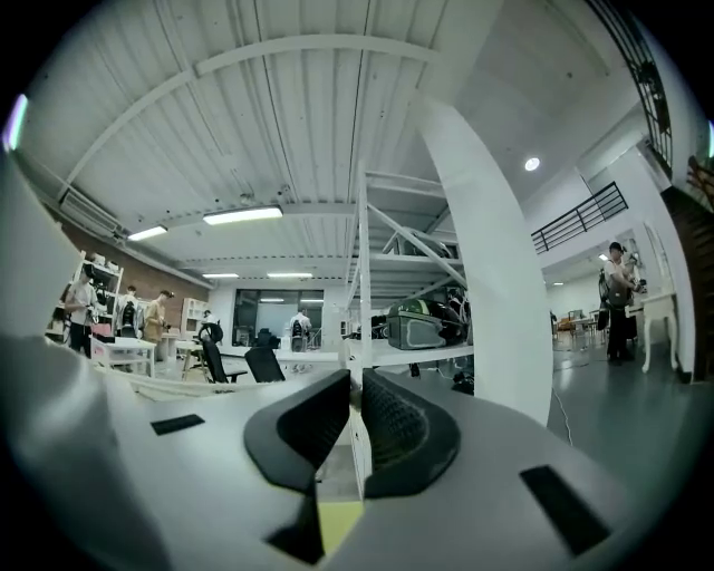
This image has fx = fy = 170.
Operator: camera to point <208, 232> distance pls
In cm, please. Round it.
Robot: Point <208, 232> sits about 260 cm away.
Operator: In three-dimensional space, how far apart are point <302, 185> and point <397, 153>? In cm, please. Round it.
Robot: Straight line: 121 cm.
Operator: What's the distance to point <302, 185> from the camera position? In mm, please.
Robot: Depth: 1918 mm.
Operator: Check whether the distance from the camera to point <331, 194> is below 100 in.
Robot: Yes
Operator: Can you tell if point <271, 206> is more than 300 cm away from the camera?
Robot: No
